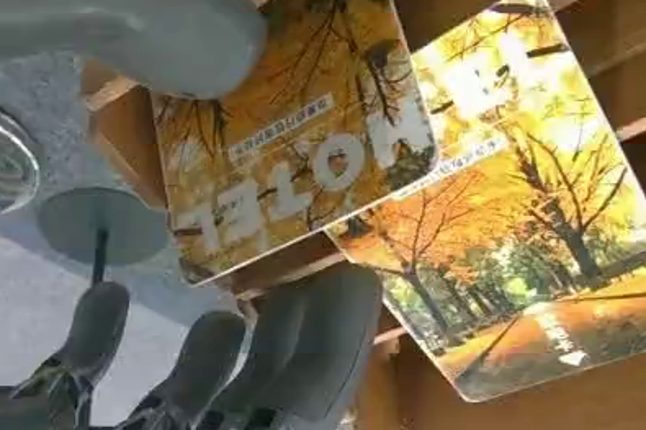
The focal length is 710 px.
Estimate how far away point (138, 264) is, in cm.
168.1
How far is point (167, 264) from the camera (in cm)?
170.0
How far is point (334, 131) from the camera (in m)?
0.125
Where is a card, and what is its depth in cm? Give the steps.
Location: (520, 250)
Opposite edges: (381, 276), (624, 155)
Size in the image = sqrt((624 - 381)**2 + (276 - 155)**2) = 271 px
Physical size ~ 5.1 cm
Distance = focal length * physical size / size in the image = 710 * 5.1 / 271 = 13.4 cm
